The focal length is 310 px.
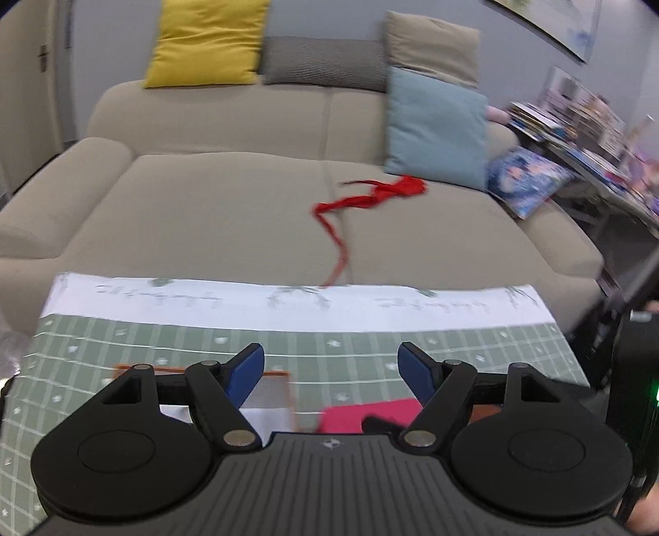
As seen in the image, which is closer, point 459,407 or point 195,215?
point 459,407

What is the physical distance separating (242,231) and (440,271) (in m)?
0.473

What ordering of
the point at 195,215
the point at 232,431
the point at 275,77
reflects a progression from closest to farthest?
the point at 232,431, the point at 195,215, the point at 275,77

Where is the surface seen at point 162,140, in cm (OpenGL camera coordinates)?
(-62.2, 50.0, -94.4)

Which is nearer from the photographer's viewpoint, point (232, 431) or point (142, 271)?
point (232, 431)

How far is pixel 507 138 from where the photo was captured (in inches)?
45.54

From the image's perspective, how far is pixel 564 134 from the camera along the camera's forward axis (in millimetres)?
1145

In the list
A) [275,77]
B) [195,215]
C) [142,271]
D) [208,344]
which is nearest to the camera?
[208,344]

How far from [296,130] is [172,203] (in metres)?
0.543

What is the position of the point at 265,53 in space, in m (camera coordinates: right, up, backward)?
(-0.246, 0.837, -0.927)

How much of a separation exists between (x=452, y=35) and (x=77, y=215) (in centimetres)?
149.6

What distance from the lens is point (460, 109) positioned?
97.5 cm

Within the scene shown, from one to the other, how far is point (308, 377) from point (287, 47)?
1.121 metres

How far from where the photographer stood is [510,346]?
0.562m

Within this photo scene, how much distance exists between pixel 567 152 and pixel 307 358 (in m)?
1.364

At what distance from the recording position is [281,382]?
0.341 meters

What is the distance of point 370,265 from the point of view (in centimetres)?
68.7

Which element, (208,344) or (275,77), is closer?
(208,344)

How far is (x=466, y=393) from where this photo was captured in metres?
0.078

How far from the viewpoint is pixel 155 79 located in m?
0.832

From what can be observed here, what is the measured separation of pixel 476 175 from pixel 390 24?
2.345 ft

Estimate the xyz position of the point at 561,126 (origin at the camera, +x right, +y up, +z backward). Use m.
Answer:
(1.089, 0.702, -1.021)

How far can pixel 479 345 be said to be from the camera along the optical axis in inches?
21.81
